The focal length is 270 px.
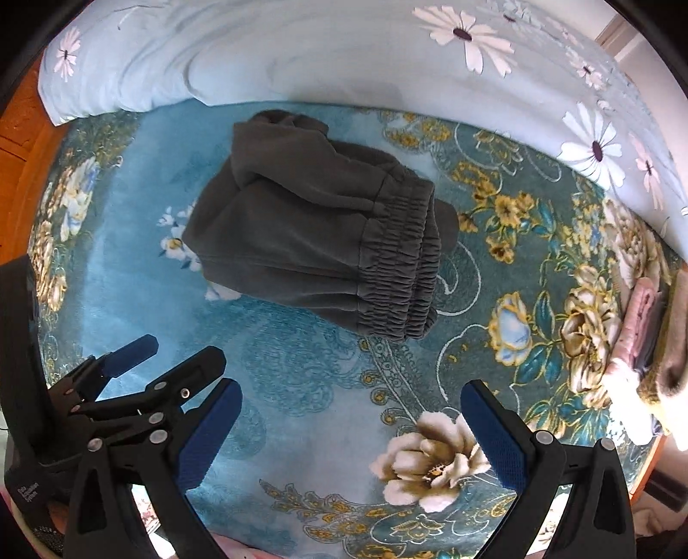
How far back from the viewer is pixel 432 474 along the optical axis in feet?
0.94

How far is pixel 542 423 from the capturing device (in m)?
0.29

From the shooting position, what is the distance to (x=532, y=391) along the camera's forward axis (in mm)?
292

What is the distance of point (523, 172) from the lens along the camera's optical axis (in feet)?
0.96

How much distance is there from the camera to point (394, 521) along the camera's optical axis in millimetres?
290

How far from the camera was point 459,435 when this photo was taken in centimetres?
28.8

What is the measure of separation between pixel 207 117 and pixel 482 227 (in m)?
0.43

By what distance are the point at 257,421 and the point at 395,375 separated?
0.18 metres

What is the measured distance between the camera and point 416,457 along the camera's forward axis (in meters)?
0.29

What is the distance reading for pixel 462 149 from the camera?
0.962ft

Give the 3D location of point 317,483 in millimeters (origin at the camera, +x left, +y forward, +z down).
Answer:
(41, 293, 246)

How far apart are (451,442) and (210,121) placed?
56.5cm

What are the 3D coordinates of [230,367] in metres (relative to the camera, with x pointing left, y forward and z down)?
(0.142, 0.294, 0.082)

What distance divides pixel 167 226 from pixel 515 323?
0.48m

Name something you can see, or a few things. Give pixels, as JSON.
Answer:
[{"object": "elastic waistband", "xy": [400, 262]}]
